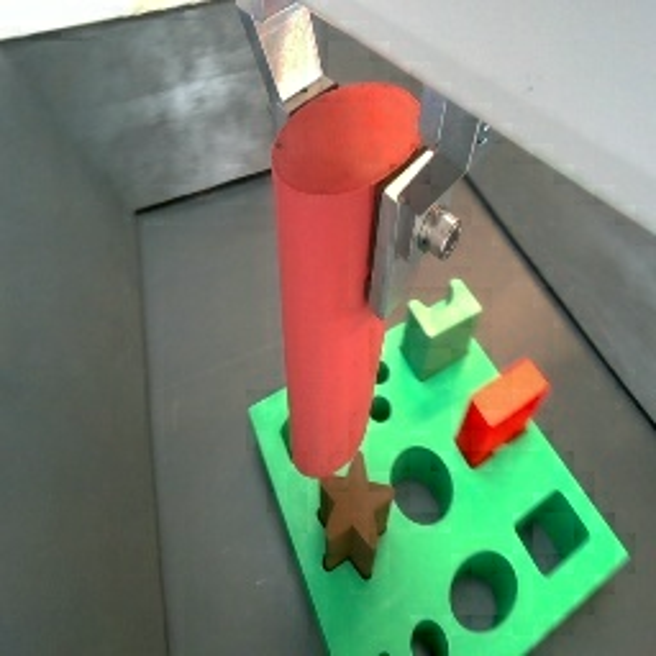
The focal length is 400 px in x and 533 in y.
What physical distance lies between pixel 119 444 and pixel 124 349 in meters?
0.10

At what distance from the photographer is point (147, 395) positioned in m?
0.44

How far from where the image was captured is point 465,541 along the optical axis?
1.032ft

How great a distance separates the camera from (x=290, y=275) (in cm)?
15.2

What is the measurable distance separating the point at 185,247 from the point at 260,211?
11.5 centimetres

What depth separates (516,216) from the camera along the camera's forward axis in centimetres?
58.1

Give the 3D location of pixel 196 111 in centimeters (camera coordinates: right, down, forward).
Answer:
(-18.8, -24.9, 60.4)

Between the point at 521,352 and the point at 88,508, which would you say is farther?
the point at 521,352

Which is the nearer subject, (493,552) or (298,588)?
(493,552)

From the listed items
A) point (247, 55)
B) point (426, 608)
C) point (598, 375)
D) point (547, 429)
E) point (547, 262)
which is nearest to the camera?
point (426, 608)

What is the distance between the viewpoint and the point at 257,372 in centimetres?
45.7

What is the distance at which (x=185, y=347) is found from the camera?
477 mm

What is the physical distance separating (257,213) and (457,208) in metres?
0.30

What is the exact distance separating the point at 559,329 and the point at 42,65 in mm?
731

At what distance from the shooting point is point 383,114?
5.65 inches

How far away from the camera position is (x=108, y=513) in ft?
1.11

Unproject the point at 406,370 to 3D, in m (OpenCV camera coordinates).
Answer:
(0.084, 0.029, 0.395)

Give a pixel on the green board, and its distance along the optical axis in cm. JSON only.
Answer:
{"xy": [526, 603], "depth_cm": 29.3}
